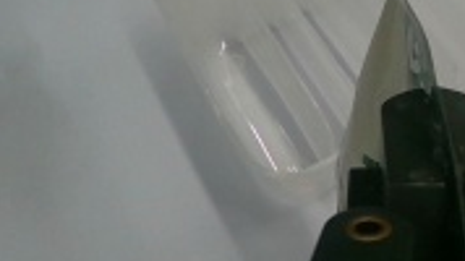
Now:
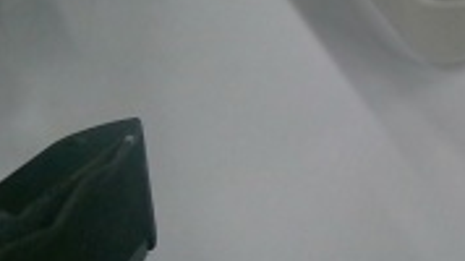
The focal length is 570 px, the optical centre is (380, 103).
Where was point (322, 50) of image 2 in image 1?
[200, 177]
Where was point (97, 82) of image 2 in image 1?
[2, 201]
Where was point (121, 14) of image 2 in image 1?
[26, 133]
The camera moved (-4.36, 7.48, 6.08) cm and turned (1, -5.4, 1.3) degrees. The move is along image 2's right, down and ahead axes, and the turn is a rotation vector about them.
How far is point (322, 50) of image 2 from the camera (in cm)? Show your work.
Same point in image 1: (200, 177)
Lens distortion: small
Without the rotation = (200, 177) rotated by (-1, 5.4, -1.3) degrees = (259, 189)
Shift in y = 189 − 50 = 139 px
Pixels from centre = 189 − 103 = 86 px
Depth = (focal length × move down − pixels from centre × move ahead) ÷ shift = (570 × 7.48 − 86 × 6.08) ÷ 139 = (4263.6 − 522.88) ÷ 139 = 3740.72 ÷ 139 = 26.9 cm
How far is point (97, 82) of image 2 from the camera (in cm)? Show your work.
Same point in image 1: (2, 201)
Lens distortion: small
Without the rotation = (2, 201) rotated by (-1, 5.4, -1.3) degrees = (76, 213)
Shift in y = 213 − 82 = 131 px
Pixels from centre = 213 − 103 = 110 px
Depth = (focal length × move down − pixels from centre × move ahead) ÷ shift = (570 × 7.48 − 110 × 6.08) ÷ 131 = (4263.6 − 668.8) ÷ 131 = 3594.8 ÷ 131 = 27.4 cm
